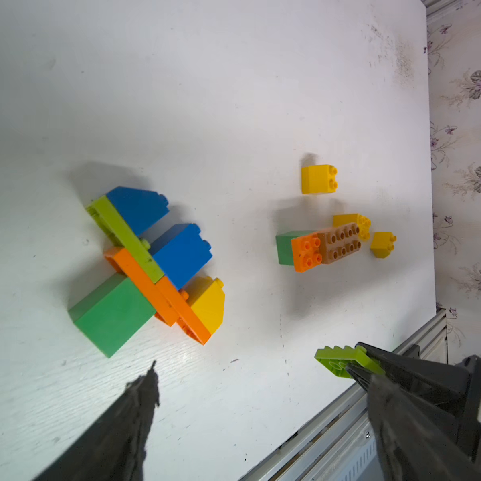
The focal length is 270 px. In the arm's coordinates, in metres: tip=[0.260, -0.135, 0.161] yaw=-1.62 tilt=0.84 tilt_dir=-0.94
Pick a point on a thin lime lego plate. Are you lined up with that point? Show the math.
Thin lime lego plate: pixel (338, 361)
Going straight down, the gripper lands at: (147, 318)
Error right in the image ~ 0.160 m
Error up in the image ~ -0.057 m
Image right, in the arm's axes = (cos(yaw), sin(yaw)) = (cos(-1.62), sin(-1.62)) = (-0.049, -0.999)
Image up, in the arm's axes = (-sin(yaw), cos(yaw)) = (0.999, -0.049)
Move = error right * image right + error up * image up = 0.160 * (-0.049, -0.999) + (-0.057) * (0.999, -0.049) = (-0.065, -0.157) m
Goal = tip + move = (0.260, -0.135) + (-0.065, -0.157) = (0.195, -0.292) m
Length of the move = sqrt((-0.065)**2 + (-0.157)**2) = 0.170 m
Lined up (within 0.02 m)? 0.170 >= 0.02, so no
